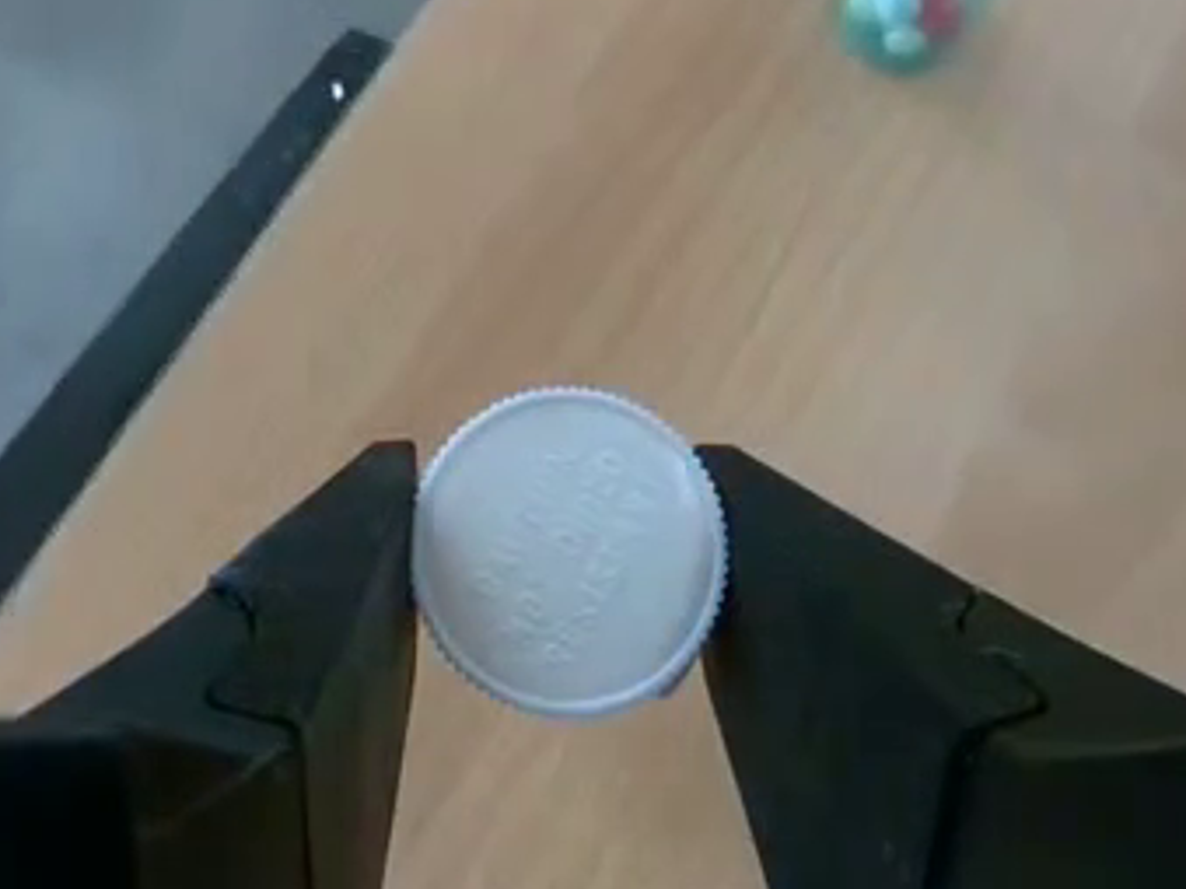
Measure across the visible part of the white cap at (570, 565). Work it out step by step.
True size ≈ 2.6 cm
Edges: (570, 390), (570, 715)
Apparent size = 715 - 390 = 325 px
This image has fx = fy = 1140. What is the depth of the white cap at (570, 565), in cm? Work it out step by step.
Depth = focal length · true size / apparent size = 1140 · 2.6 / 325 = 9.1 cm
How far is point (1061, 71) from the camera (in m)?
0.191
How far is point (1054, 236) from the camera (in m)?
0.184
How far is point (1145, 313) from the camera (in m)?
0.180
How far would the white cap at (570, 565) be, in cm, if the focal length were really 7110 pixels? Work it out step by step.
Depth = focal length · true size / apparent size = 7110 · 2.6 / 325 = 56.9 cm
